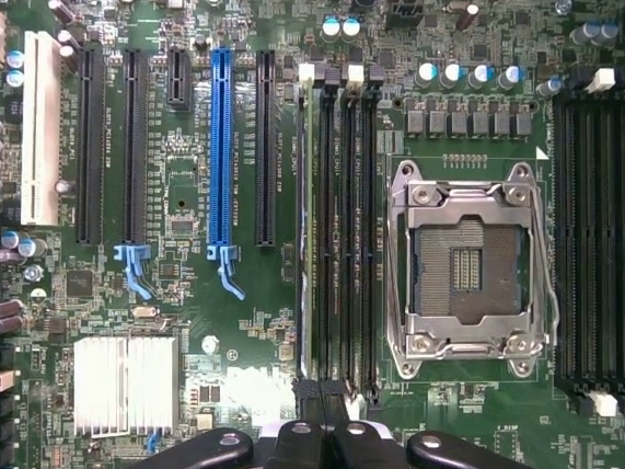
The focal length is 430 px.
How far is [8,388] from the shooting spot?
0.20 m

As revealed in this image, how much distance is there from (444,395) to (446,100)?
0.14m

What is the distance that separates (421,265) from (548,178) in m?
0.08

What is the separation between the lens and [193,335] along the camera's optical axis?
0.20m

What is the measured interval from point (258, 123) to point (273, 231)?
0.05 m

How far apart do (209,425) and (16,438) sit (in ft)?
0.30

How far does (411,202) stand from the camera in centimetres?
20.4

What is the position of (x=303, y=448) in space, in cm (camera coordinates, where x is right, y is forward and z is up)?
(-0.2, 8.9, -4.5)

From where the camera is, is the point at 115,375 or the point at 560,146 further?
the point at 560,146

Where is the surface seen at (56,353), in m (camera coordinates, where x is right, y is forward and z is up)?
(-0.121, 0.198, -0.056)

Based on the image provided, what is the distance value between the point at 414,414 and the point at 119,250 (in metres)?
0.16

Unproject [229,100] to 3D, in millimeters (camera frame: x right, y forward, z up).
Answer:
(-38, 198, 62)

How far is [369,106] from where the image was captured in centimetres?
20.4

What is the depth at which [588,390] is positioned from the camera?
0.661 feet

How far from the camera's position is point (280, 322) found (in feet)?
0.67

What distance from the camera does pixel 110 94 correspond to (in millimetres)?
202

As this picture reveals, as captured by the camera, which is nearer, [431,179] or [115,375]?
[115,375]

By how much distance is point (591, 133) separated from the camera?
0.21 metres

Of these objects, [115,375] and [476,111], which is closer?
[115,375]

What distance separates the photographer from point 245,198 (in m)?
0.20

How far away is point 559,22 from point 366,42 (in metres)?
0.10
